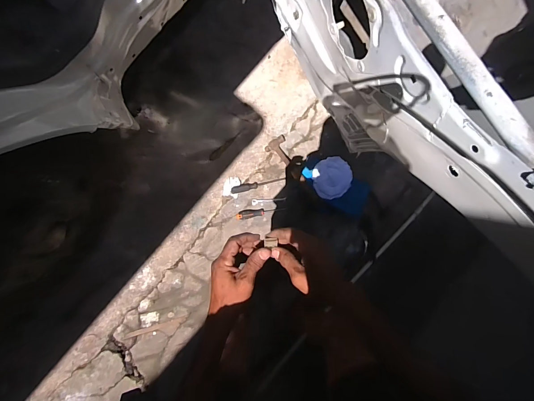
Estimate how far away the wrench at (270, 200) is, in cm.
130.2
